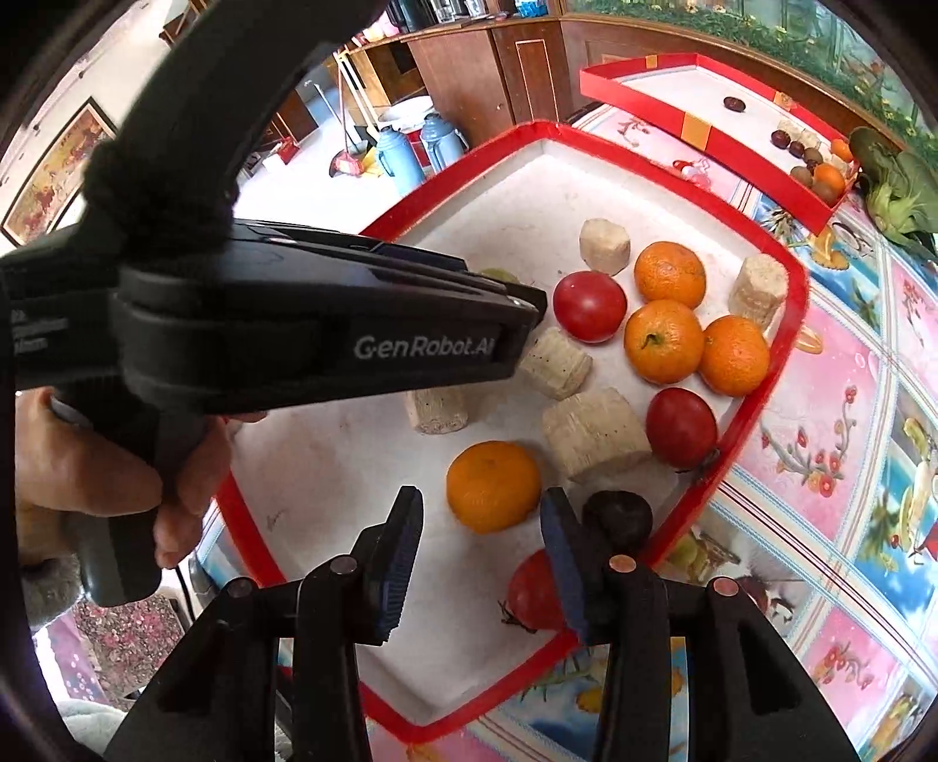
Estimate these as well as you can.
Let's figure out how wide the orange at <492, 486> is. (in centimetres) Approximately 3.7cm.
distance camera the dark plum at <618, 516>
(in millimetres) About 117mm from the camera.
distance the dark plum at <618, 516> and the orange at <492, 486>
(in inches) Around 1.8in, point to point.
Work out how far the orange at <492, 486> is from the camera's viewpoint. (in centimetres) That's 12.6cm.
